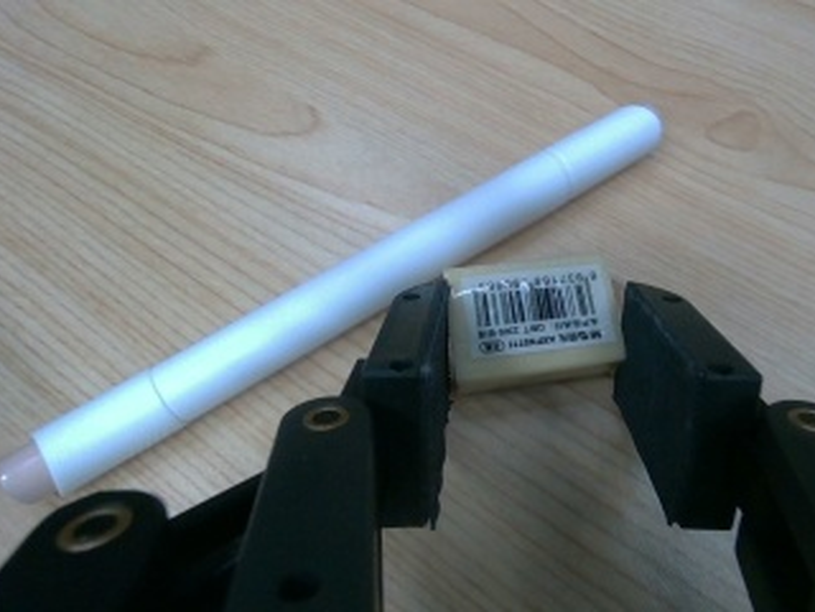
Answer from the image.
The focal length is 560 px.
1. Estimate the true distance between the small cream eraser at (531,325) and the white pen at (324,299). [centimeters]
4
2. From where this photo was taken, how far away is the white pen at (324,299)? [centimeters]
11
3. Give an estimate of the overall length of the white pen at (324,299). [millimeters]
145
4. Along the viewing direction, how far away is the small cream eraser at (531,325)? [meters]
0.10
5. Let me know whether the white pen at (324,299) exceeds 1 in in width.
no
